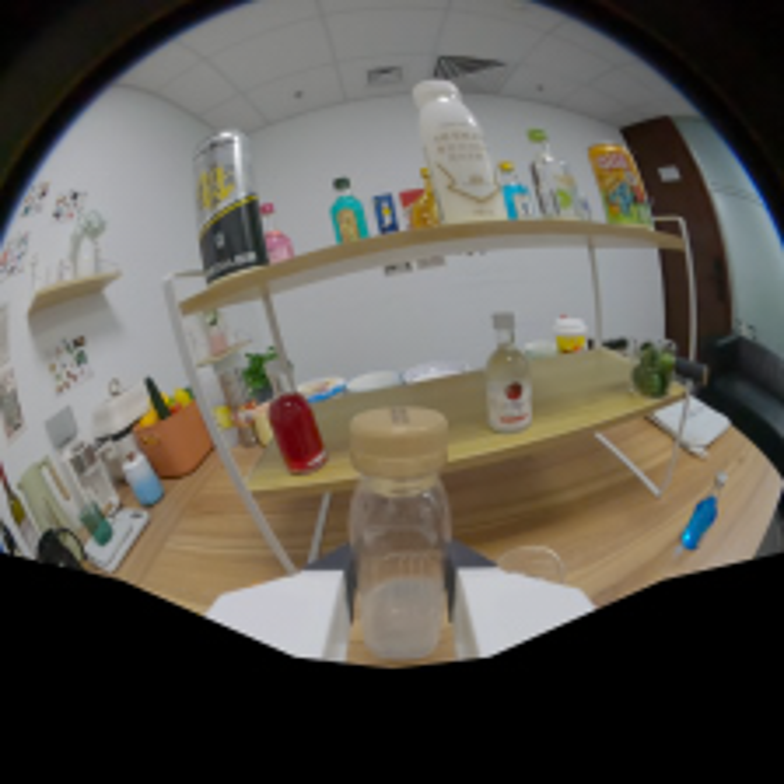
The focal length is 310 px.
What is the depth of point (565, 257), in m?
1.854
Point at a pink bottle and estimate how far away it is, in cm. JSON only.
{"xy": [278, 246], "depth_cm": 28.8}
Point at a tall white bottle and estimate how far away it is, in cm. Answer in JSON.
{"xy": [460, 166], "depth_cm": 16.6}
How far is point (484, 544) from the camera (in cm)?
32.2
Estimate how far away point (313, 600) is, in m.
0.077
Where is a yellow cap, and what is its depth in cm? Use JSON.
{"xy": [400, 442], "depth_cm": 9.3}
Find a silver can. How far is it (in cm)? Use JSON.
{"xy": [225, 201], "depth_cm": 16.8}
